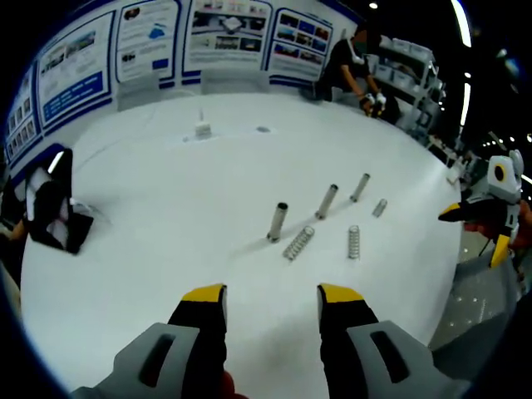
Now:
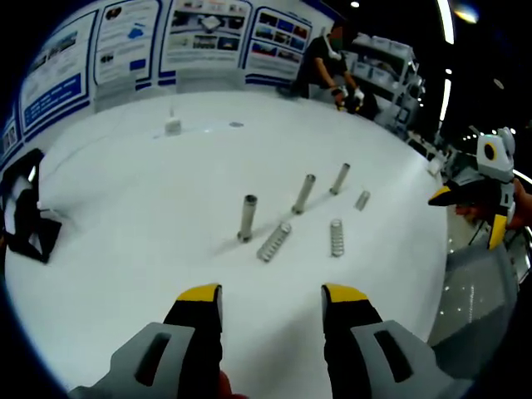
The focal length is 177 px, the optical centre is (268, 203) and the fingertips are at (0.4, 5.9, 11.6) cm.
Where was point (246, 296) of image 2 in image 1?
[271, 290]
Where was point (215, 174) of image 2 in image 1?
[246, 179]
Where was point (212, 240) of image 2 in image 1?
[241, 241]
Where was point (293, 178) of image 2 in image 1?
[317, 185]
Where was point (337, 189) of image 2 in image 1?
[357, 196]
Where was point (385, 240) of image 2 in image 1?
[398, 247]
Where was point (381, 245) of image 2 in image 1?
[394, 251]
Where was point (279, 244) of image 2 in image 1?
[303, 245]
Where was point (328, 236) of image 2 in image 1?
[346, 240]
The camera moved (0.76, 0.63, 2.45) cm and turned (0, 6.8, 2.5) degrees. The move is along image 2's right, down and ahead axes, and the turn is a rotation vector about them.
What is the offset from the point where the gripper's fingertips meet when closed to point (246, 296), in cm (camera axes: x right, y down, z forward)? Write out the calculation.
Same point in image 1: (271, 290)
Lens distortion: small
Corrected for the turn = (271, 290) rotated by (0, -6.8, -2.5) degrees = (254, 291)
Parallax in x = 254 - 246 = 8 px, too small to triangulate
Depth by eye: about 14.3 cm
Right of the camera: about -2.0 cm
Down from the camera: about 8.4 cm
Offset = (right, down, depth) - fingertips = (-2.0, 8.4, 14.3) - (0.4, 5.9, 11.6) = (-2.4, 2.5, 2.7) cm
If I closed now, would that point be between the fingertips? no
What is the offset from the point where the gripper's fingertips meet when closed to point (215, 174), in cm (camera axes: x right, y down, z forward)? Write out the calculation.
Same point in image 1: (246, 179)
Lens distortion: small
Corrected for the turn = (246, 179) rotated by (0, -6.8, -2.5) degrees = (223, 180)
Parallax in x = 223 - 215 = 8 px, too small to triangulate
Depth by eye: about 26.1 cm
Right of the camera: about -8.2 cm
Down from the camera: about -4.6 cm
Offset = (right, down, depth) - fingertips = (-8.2, -4.6, 26.1) - (0.4, 5.9, 11.6) = (-8.6, -10.5, 14.5) cm
If I closed now, would that point be between the fingertips? no
